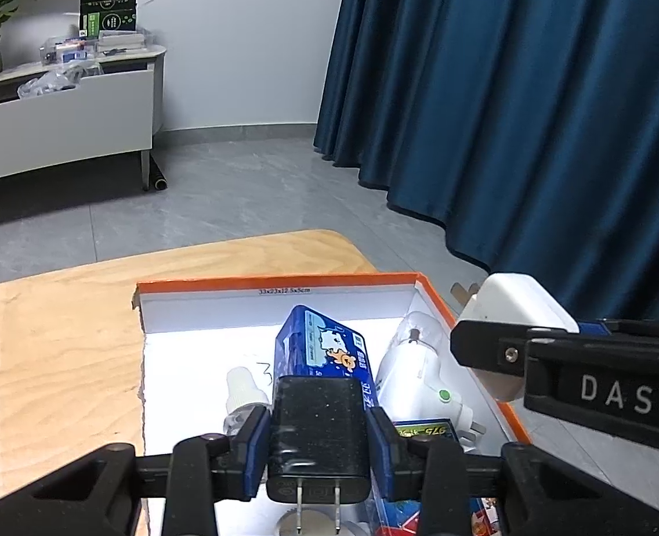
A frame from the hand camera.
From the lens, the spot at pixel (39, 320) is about 0.31 m away.
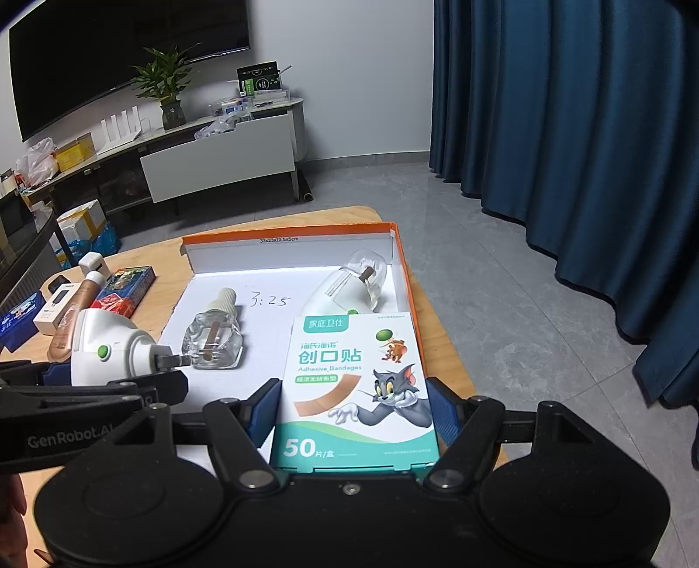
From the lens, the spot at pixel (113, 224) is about 1.33 m away.
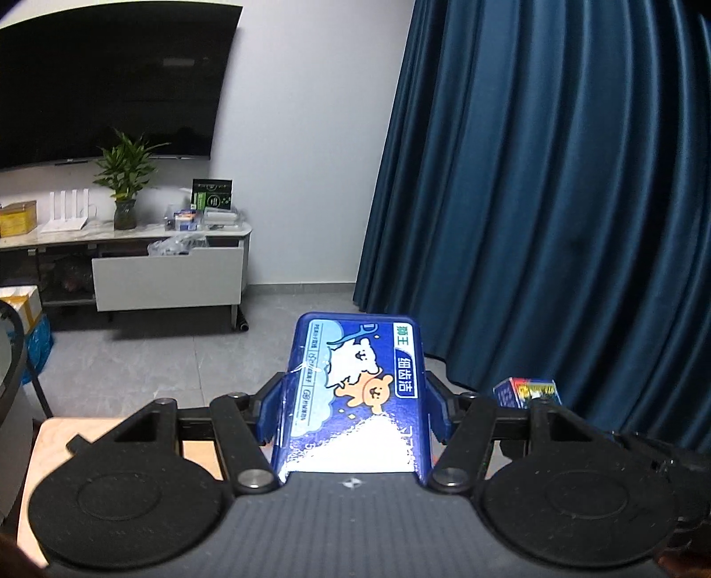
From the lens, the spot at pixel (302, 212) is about 1.76 m away.
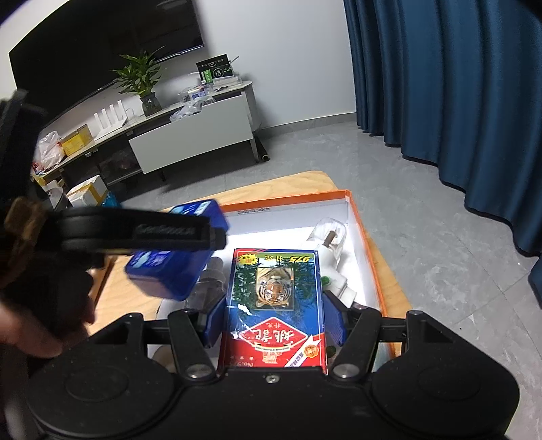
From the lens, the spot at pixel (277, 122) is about 1.65 m away.
